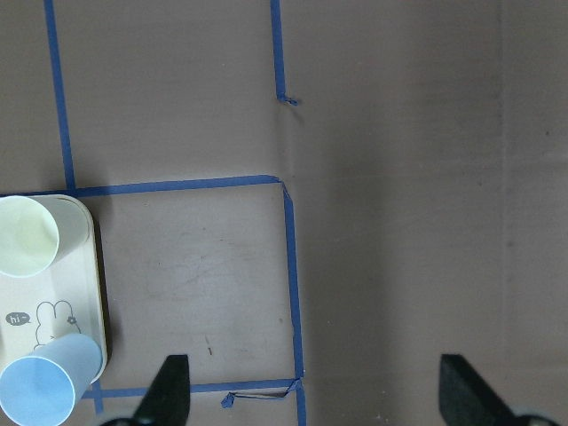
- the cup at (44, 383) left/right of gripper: left
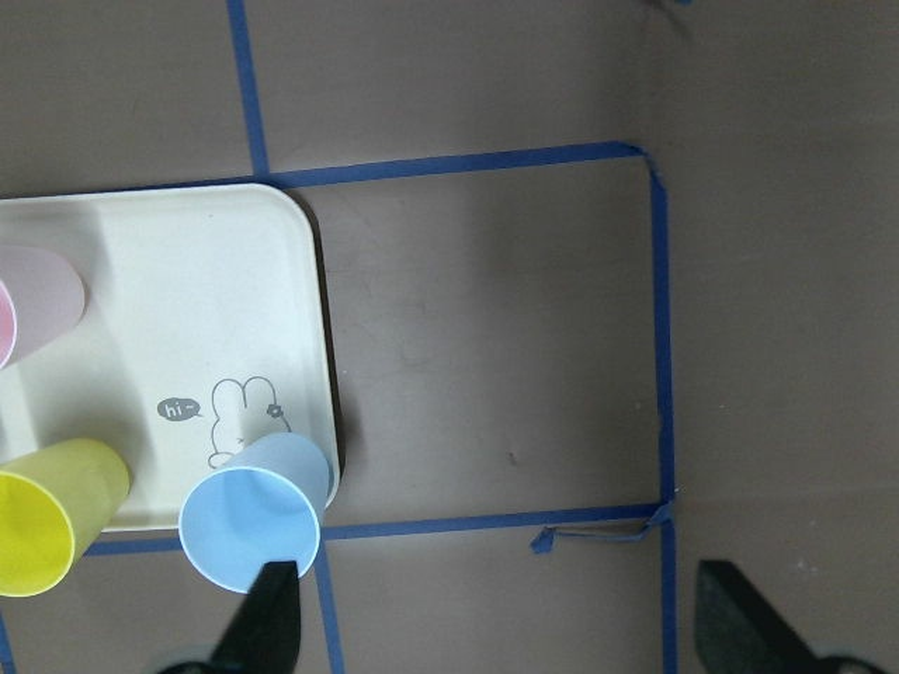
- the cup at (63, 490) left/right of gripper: left
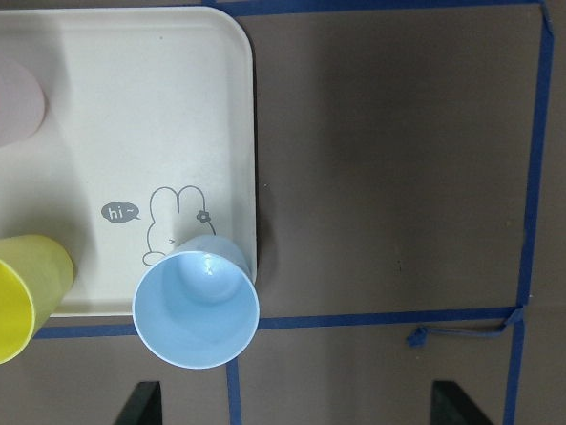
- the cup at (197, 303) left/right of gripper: left
